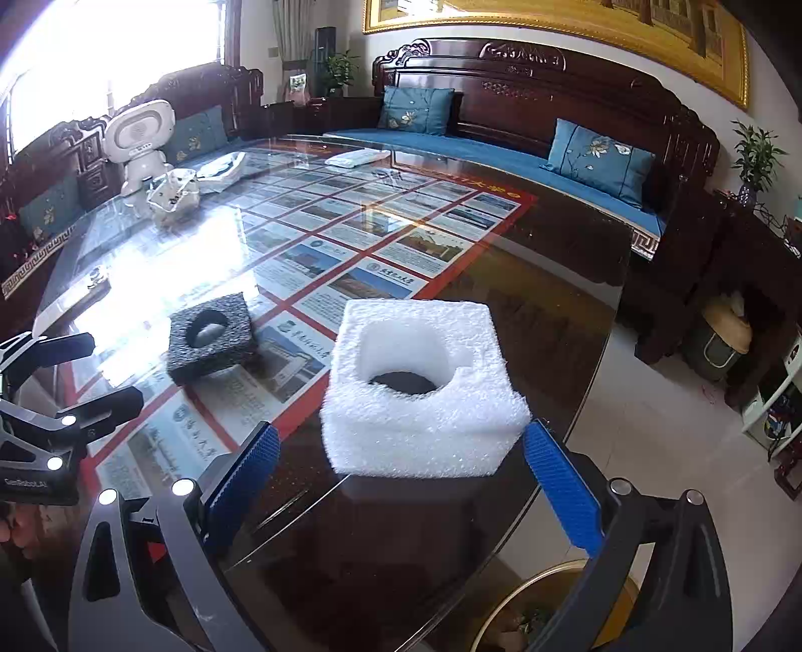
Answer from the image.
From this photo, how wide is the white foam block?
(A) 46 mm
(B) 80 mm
B
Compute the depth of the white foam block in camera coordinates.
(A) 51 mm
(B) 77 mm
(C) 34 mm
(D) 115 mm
D
